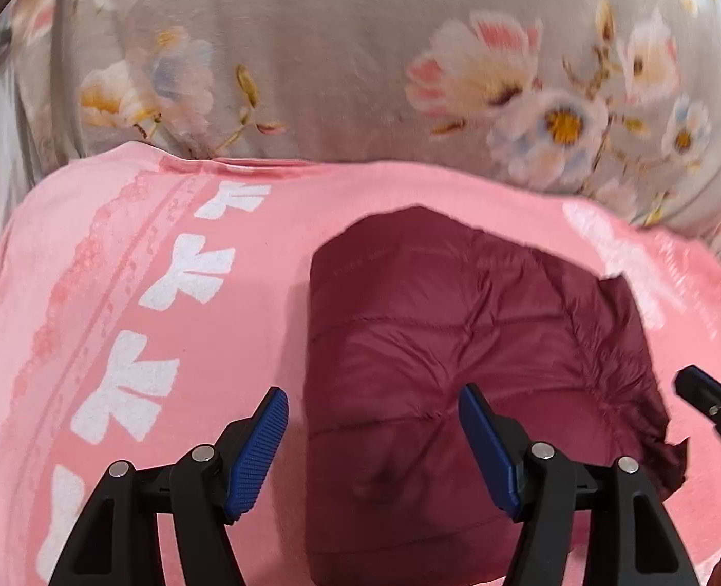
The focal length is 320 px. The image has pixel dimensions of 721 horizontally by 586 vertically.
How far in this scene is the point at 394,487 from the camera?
128 mm

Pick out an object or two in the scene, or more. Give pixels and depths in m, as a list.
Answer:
- maroon puffer jacket [450,352]: 0.177 m
- pink blanket [131,290]: 0.288 m
- grey floral cover [372,75]: 0.338 m

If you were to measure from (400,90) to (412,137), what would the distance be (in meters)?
0.083

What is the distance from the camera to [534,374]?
0.165m

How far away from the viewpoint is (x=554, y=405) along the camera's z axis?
5.90 inches

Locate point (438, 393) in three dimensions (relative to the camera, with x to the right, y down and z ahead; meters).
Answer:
(0.042, 0.054, 0.161)

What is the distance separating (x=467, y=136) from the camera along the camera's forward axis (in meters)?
0.418

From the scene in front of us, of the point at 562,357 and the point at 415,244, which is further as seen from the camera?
the point at 415,244

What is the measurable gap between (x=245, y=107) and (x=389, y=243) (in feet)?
1.108

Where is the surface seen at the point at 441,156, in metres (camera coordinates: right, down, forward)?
(0.126, -0.216, 0.454)

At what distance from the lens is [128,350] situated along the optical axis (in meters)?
0.238

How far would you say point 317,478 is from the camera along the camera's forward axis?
140 mm

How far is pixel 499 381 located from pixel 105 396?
0.310 m

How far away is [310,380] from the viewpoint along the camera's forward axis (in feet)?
0.597

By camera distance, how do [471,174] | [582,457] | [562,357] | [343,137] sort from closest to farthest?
[582,457]
[562,357]
[343,137]
[471,174]

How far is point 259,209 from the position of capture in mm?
392

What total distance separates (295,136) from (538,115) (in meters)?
0.370

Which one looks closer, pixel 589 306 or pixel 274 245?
pixel 589 306
